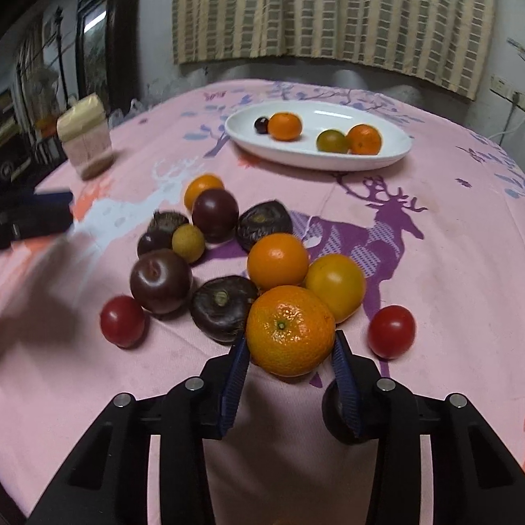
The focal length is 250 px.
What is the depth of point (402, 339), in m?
0.119
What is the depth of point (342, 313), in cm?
13.3
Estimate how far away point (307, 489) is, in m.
0.088
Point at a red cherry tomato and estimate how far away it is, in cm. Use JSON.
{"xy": [391, 330], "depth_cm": 12.1}
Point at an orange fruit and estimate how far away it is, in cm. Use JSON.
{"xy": [290, 326], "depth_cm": 10.1}
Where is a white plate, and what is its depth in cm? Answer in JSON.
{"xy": [317, 116], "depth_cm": 35.9}
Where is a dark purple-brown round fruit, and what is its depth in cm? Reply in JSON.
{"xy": [216, 213], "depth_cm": 16.9}
